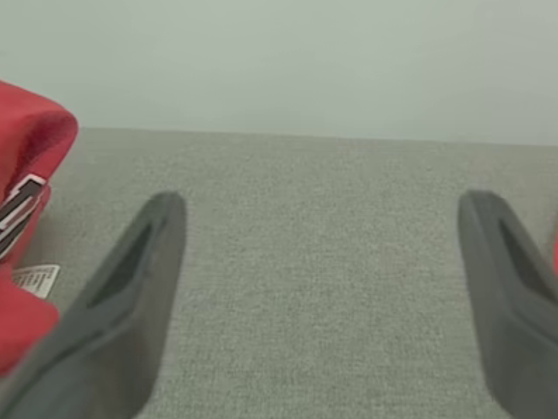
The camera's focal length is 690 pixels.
Is the spot at pixel (281, 168) located more distant from the camera compared to the spot at pixel (267, 58)?
=> No.
Let me know the depth of the spot at pixel (92, 218). Use mm. Leave out the unit.
=> 379
the spot at pixel (243, 409) or the spot at pixel (501, 80) nearer to camera
=> spot at pixel (243, 409)
Estimate the distance between the camera and the spot at pixel (203, 248). Use mm. Leave out the unit.
=> 350
Estimate the camera's range to the spot at pixel (517, 78). Use mm. Leave out the unit.
=> 632
